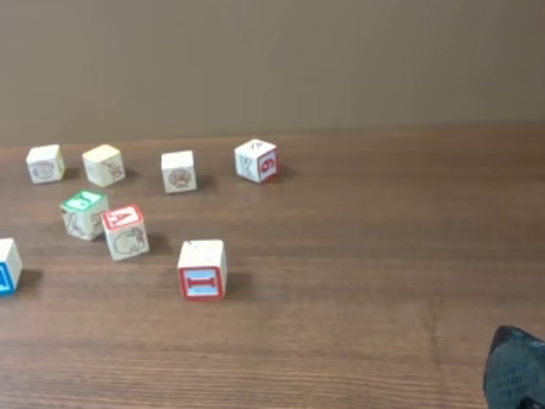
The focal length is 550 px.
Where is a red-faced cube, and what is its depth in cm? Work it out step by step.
Location: (121, 221)
Opposite edges: (119, 207), (132, 256)
Apparent size = sqrt((132 - 119)^2 + (256 - 207)^2) = 51 px
Actual size ≈ 4.0 cm
Depth = focal length * actual size / apparent size = 550 * 4.0 / 51 = 43.1 cm
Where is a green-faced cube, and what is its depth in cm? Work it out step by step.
Location: (84, 206)
Opposite edges: (78, 236), (88, 190)
Apparent size = sqrt((88 - 78)^2 + (236 - 190)^2) = 47 px
Actual size ≈ 4.0 cm
Depth = focal length * actual size / apparent size = 550 * 4.0 / 47 = 46.8 cm
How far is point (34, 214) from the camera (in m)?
0.518
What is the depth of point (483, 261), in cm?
39.0
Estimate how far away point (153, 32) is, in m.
0.597
